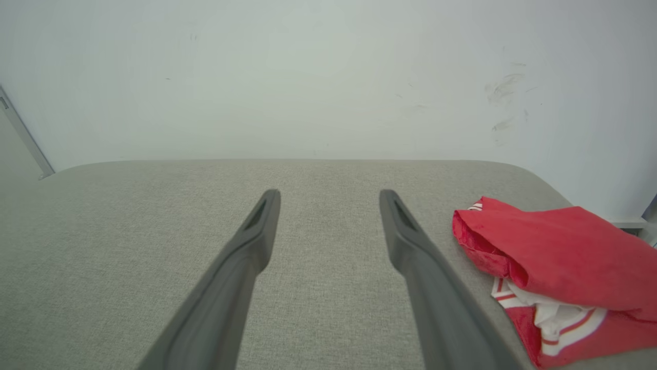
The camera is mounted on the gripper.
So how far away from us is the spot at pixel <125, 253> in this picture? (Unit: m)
0.318
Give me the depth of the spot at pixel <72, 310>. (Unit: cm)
25.7
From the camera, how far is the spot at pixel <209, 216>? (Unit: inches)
14.7
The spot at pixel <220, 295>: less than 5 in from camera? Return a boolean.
true
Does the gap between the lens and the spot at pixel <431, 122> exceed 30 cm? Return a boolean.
true
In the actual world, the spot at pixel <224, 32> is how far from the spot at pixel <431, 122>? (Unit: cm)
54.5
